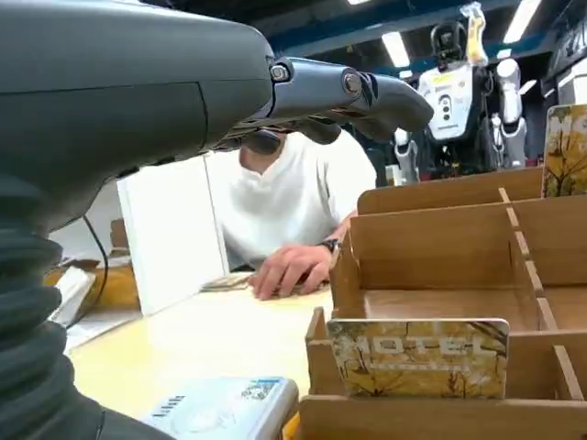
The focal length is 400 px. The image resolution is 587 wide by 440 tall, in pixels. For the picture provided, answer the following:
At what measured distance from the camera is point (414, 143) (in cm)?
204.6

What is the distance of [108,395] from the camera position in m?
0.339

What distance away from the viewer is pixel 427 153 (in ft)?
6.636

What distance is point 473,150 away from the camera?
188.7 centimetres

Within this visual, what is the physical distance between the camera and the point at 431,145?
200.4 cm

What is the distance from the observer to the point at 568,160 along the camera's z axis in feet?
0.628
